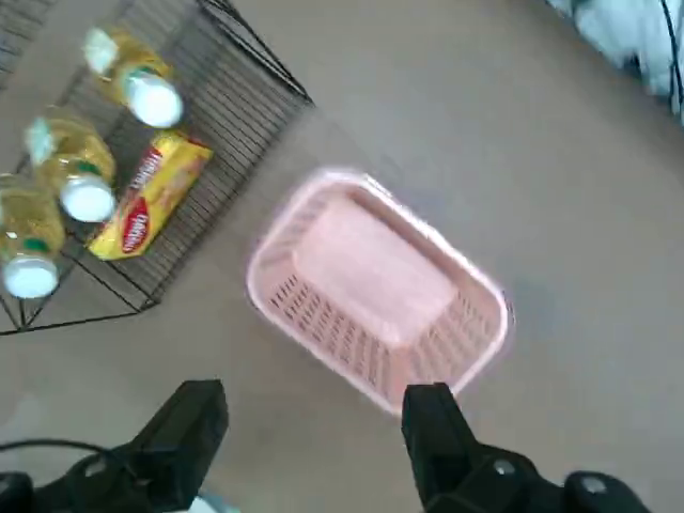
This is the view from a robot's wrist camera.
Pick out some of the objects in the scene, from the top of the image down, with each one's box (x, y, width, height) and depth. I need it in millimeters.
- black wire rack: [0, 0, 312, 335]; 607 mm
- bottle with white cap: [83, 27, 100, 101]; 372 mm
- bottle with white cap: [26, 107, 89, 115]; 402 mm
- yellow snack package: [89, 130, 124, 130]; 543 mm
- pink plastic basket: [247, 168, 263, 247]; 635 mm
- bottle with white cap: [0, 174, 65, 125]; 417 mm

